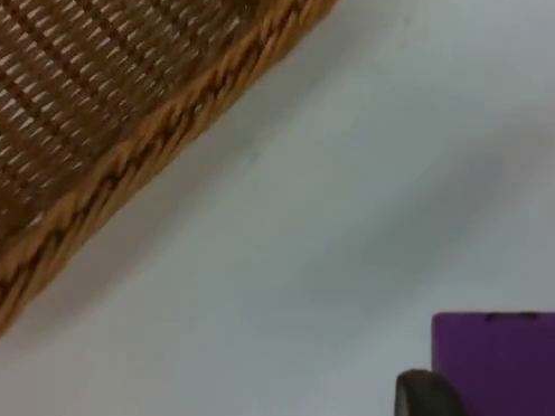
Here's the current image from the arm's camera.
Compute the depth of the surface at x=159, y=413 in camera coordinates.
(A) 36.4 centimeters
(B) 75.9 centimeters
(A)
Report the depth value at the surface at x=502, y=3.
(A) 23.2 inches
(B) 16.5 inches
(B)
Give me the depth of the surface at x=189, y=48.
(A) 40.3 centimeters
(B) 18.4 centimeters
(A)
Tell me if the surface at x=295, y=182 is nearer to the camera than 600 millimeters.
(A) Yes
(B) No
(A)
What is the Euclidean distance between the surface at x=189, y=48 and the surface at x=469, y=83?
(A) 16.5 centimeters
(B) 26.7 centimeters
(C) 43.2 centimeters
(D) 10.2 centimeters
(A)
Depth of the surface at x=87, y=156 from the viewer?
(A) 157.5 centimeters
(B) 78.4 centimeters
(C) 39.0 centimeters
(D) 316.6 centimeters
(C)
